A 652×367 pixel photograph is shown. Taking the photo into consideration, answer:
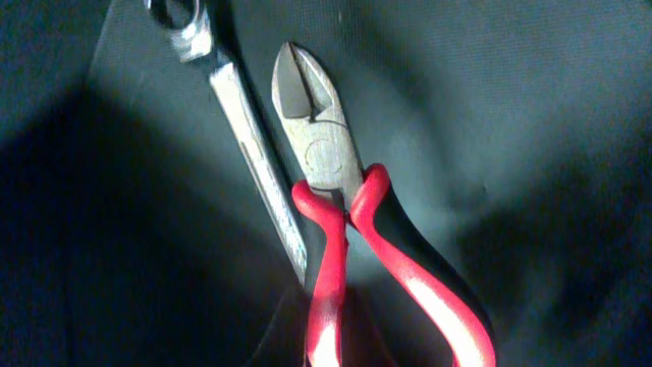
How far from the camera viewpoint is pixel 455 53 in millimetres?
95

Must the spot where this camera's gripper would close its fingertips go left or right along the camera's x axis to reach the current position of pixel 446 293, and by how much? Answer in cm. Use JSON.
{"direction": "right", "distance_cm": 2.8}

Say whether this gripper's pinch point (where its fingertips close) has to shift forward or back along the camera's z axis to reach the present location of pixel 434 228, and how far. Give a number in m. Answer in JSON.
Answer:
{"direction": "forward", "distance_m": 0.030}

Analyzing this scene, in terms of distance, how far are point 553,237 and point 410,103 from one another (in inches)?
2.84

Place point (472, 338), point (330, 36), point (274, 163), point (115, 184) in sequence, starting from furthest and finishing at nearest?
point (115, 184)
point (274, 163)
point (330, 36)
point (472, 338)

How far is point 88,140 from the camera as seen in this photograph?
0.134 meters

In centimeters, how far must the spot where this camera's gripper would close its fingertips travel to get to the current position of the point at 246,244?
6.3

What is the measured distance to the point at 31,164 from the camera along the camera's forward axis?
122 mm

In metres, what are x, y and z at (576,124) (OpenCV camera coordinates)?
(0.076, -0.017, 0.098)

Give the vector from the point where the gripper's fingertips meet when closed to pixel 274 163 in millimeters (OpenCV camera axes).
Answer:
(-18, -42, 27)

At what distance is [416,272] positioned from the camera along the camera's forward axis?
0.250ft

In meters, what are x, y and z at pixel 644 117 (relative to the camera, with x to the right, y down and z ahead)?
(0.092, -0.019, 0.094)

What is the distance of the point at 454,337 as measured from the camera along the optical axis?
0.075m

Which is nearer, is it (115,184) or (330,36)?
(330,36)

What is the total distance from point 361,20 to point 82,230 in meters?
0.131

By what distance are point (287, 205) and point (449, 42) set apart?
0.252 ft

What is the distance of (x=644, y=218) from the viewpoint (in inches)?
4.27

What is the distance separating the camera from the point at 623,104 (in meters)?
0.094

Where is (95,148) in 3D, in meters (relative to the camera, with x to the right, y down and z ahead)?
(-0.094, -0.014, 0.135)

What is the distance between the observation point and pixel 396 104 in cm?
10.6

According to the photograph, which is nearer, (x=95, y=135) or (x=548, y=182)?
(x=548, y=182)

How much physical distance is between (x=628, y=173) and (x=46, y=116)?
0.194 metres

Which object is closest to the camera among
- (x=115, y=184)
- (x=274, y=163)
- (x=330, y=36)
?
(x=330, y=36)

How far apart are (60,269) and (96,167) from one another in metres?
0.043

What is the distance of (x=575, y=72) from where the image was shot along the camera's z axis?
0.092m

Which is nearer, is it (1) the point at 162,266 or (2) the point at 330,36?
(2) the point at 330,36

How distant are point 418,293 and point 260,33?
0.286 ft
